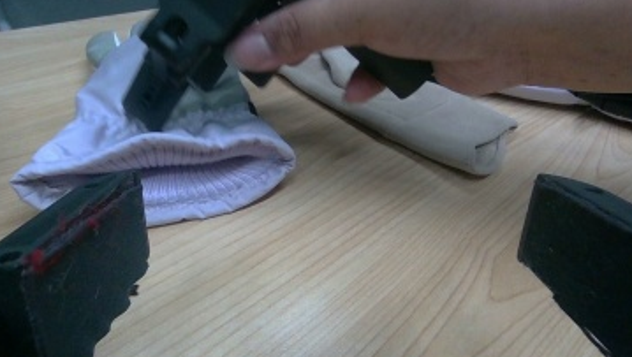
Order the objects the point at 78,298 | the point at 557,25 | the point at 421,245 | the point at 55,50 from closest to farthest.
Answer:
the point at 78,298, the point at 557,25, the point at 421,245, the point at 55,50

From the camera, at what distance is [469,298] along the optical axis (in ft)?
0.511

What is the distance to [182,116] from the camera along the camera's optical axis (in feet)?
0.666

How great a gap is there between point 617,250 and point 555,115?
0.862 feet

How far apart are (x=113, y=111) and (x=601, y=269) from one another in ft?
0.676

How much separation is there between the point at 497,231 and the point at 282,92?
18.0 centimetres

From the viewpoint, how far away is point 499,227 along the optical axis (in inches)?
7.47

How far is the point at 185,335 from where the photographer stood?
13.4 centimetres

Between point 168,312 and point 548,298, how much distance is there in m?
0.150

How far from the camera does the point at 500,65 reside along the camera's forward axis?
14.7 cm

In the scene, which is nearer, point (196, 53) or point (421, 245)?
point (196, 53)

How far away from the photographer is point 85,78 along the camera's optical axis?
0.295m

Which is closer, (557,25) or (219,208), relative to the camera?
(557,25)

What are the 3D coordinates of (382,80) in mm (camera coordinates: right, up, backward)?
(32, 47, -184)

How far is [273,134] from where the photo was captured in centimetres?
19.6

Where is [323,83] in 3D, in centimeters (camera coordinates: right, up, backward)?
(0.5, 7.2, -28.9)

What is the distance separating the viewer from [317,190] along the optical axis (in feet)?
0.665

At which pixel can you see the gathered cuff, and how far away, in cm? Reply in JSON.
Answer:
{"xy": [189, 178], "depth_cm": 18.2}
